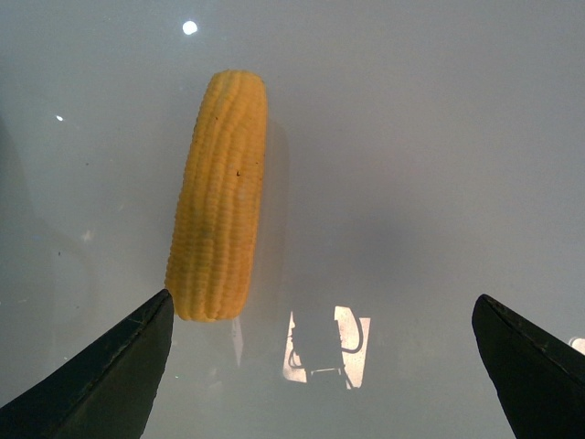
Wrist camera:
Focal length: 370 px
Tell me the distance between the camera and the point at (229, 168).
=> roughly 8 in
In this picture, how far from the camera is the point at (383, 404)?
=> roughly 10 in
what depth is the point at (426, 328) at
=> roughly 10 in
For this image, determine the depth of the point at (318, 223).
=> roughly 10 in
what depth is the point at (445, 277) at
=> roughly 10 in
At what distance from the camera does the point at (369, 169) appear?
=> roughly 10 in
